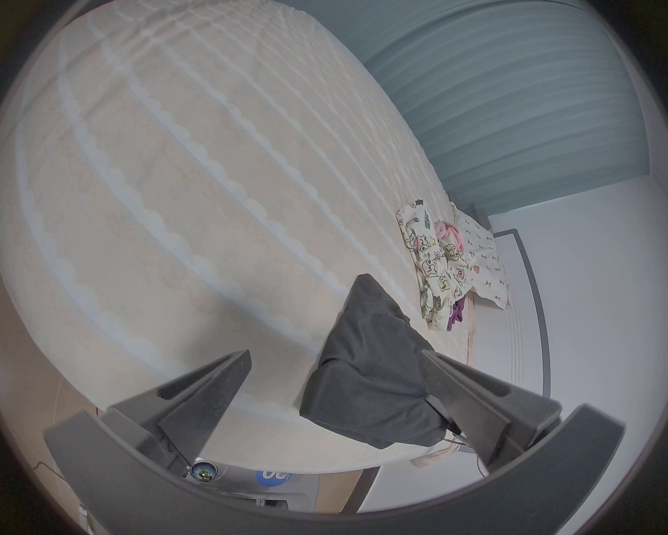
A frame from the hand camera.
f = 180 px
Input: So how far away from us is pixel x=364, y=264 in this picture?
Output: 27.2cm
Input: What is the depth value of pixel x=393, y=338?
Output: 24.4cm
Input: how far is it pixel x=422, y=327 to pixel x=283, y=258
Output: 36.9cm
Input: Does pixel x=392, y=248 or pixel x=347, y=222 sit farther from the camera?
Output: pixel x=392, y=248
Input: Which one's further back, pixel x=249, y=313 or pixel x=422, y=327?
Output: pixel x=422, y=327
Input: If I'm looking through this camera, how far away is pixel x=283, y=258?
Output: 18.1cm
